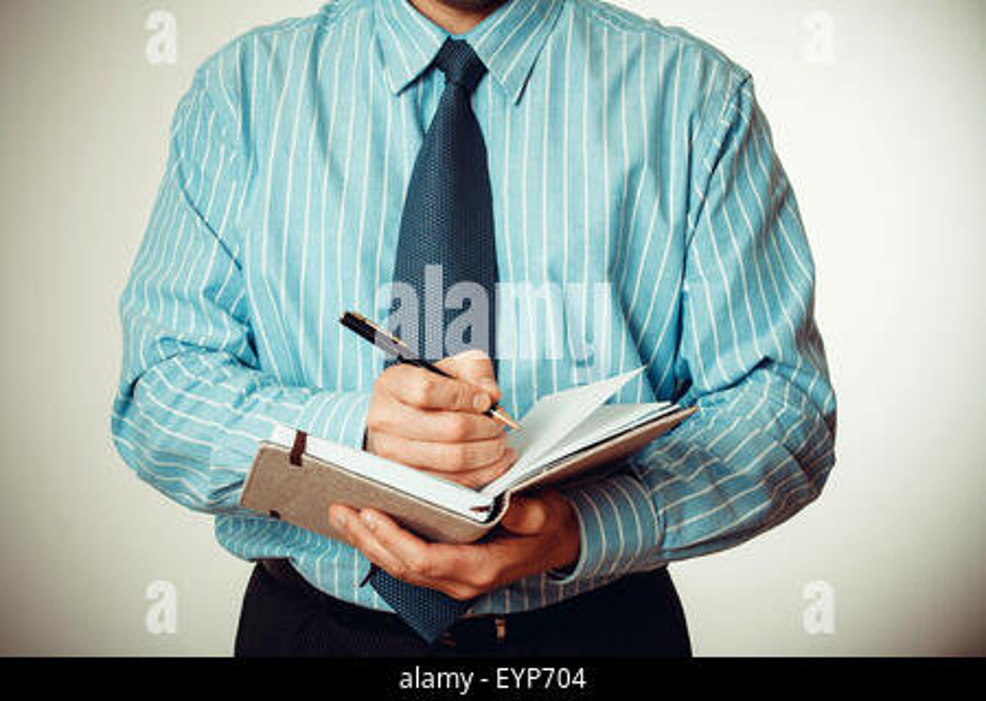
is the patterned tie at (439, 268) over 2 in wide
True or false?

true

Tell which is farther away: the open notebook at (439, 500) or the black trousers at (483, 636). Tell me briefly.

My answer is the black trousers.

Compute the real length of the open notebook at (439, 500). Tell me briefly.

Roughly 12.7 in.

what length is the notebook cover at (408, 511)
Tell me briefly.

close to 13.2 in

